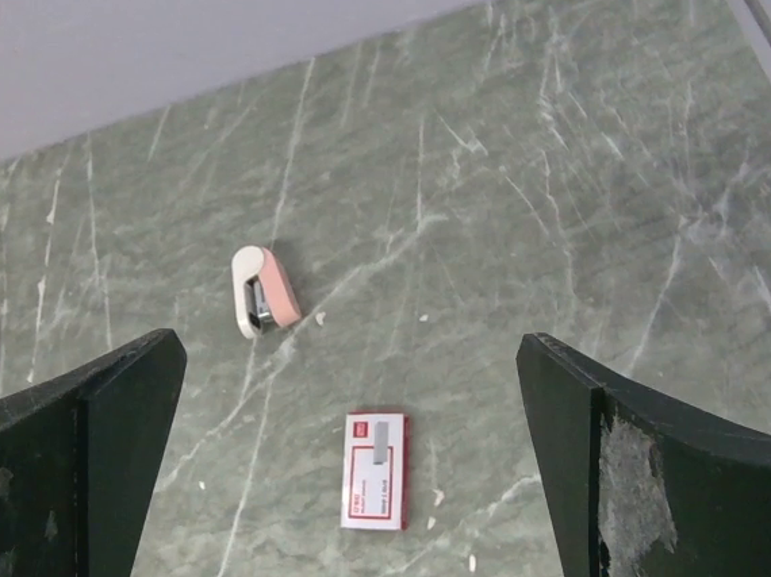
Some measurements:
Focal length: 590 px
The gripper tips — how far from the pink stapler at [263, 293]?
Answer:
286 mm.
